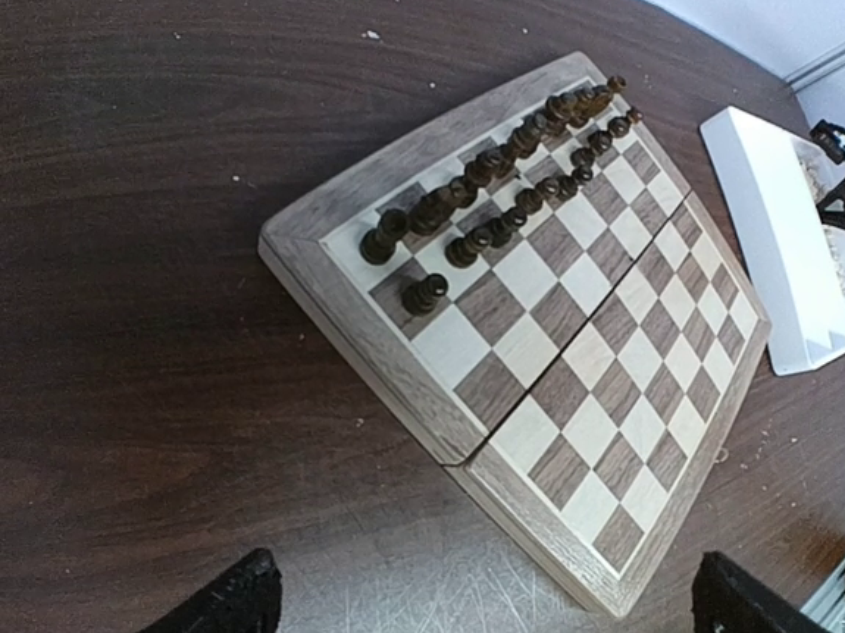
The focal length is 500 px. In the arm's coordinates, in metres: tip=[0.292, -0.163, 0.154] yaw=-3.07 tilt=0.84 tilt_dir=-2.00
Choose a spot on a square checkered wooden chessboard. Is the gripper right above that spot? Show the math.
Square checkered wooden chessboard: at (515, 307)
Where the gripper would land: (344, 519)
Error right in the image ≈ 0.077 m
Error up in the image ≈ 0.109 m
Image right, in the arm's axes = (cos(yaw), sin(yaw)) = (cos(-3.07), sin(-3.07)) = (-0.997, -0.072)
Image up, in the arm's axes = (-sin(yaw), cos(yaw)) = (0.072, -0.997)
Move = error right × image right + error up × image up = 0.077 × (-0.997, -0.072) + 0.109 × (0.072, -0.997) = (-0.069, -0.114) m
New position = tip + move = (0.292, -0.163) + (-0.069, -0.114) = (0.223, -0.277) m
Length of the move = √((-0.069)² + (-0.114)²) = 0.133 m
Lined up (within 0.02 m)? 0.133 ≥ 0.02, so no
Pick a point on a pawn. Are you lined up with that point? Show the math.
Pawn: at (419, 300)
Where the gripper would land: (344, 519)
Error right in the image ≈ 0.021 m
Error up in the image ≈ 0.100 m
Image right, in the arm's axes = (cos(yaw), sin(yaw)) = (cos(-3.07), sin(-3.07)) = (-0.997, -0.072)
Image up, in the arm's axes = (-sin(yaw), cos(yaw)) = (0.072, -0.997)
Move = error right × image right + error up × image up = 0.021 × (-0.997, -0.072) + 0.100 × (0.072, -0.997) = (-0.014, -0.101) m
New position = tip + move = (0.292, -0.163) + (-0.014, -0.101) = (0.278, -0.264) m
Length of the move = √((-0.014)² + (-0.101)²) = 0.102 m
Lined up (within 0.02 m)? 0.102 ≥ 0.02, so no
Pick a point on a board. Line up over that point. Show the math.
Board: at (576, 375)
Where the gripper would land: (344, 519)
Error right in the image ≈ 0.118 m
Error up in the image ≈ 0.077 m
Image right, in the arm's axes = (cos(yaw), sin(yaw)) = (cos(-3.07), sin(-3.07)) = (-0.997, -0.072)
Image up, in the arm's axes = (-sin(yaw), cos(yaw)) = (0.072, -0.997)
Move = error right × image right + error up × image up = 0.118 × (-0.997, -0.072) + 0.077 × (0.072, -0.997) = (-0.112, -0.085) m
New position = tip + move = (0.292, -0.163) + (-0.112, -0.085) = (0.180, -0.248) m
Length of the move = √((-0.112)² + (-0.085)²) = 0.141 m
Lined up already (within 0.02 m)? 0.141 ≥ 0.02, so no
